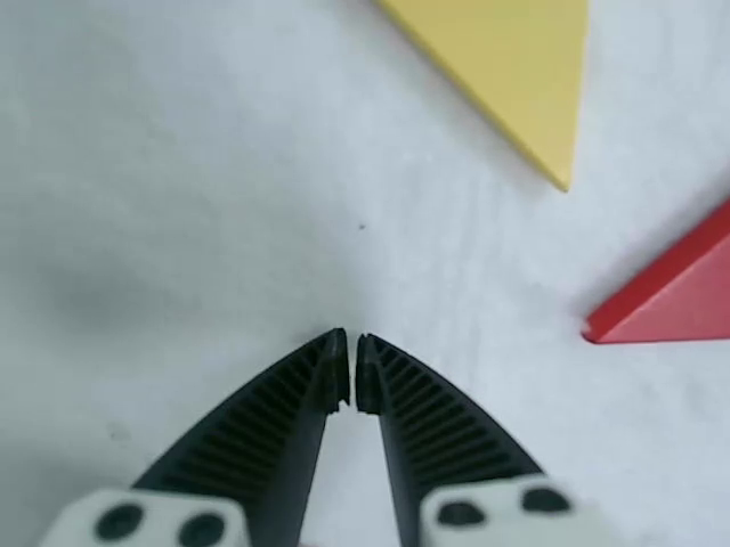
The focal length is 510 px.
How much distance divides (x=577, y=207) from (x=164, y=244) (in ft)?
0.302

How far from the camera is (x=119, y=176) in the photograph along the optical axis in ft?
0.362

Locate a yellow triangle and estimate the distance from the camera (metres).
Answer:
(503, 56), 0.095 metres

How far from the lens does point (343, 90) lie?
10.4 cm

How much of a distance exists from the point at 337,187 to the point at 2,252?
7.7 centimetres

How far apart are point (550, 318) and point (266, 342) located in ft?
0.224

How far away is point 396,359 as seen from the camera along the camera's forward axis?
0.376 ft

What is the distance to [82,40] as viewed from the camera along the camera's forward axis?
101 millimetres

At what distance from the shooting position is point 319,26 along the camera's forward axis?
3.94 inches

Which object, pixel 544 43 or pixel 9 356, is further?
pixel 9 356

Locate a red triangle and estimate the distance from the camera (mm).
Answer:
(673, 299), 111 mm

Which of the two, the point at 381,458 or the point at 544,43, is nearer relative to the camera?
the point at 544,43

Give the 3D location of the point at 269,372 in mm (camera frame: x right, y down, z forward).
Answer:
(-23, 21, 110)

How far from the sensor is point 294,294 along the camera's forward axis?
120 mm

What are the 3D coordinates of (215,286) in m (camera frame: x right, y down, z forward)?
(-0.038, 0.003, 0.119)

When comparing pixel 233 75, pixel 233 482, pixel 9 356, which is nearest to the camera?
pixel 233 482

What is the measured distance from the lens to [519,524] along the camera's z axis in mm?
71

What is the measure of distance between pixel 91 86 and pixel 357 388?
0.084 meters

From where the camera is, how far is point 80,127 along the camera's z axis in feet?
0.350
